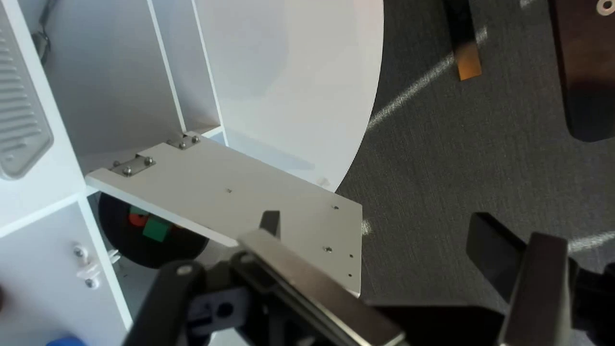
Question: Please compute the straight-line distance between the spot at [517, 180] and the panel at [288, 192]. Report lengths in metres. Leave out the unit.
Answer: 1.2

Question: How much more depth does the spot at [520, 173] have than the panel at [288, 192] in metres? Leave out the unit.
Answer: 0.9

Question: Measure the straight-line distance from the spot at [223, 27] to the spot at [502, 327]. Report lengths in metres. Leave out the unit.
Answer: 0.5

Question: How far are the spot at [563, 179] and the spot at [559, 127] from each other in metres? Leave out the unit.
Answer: 0.2

